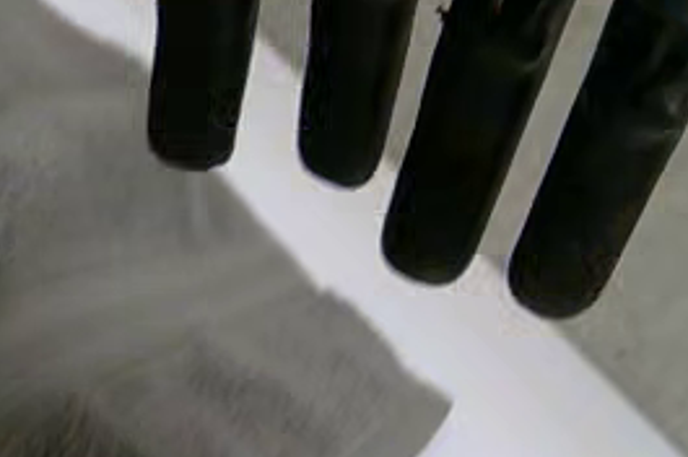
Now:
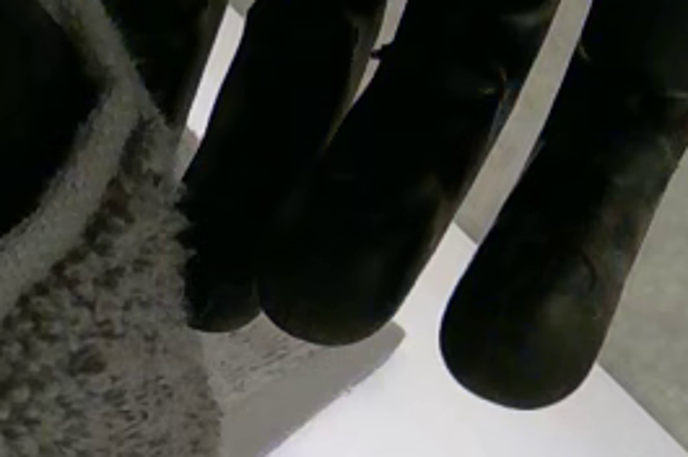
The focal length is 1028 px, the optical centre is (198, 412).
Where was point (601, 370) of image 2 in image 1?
[628, 402]
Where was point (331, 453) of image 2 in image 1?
out of view
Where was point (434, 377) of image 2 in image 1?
[477, 440]
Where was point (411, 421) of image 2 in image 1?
out of view
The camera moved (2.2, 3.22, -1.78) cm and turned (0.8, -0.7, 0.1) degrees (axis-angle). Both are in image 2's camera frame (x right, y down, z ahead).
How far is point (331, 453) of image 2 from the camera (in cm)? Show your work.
Match in image 1: out of view, so can't triangulate
Depth by eye ≈ 34.4 cm
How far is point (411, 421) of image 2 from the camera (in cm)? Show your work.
Match in image 1: out of view, so can't triangulate
Depth by eye ≈ 40.8 cm
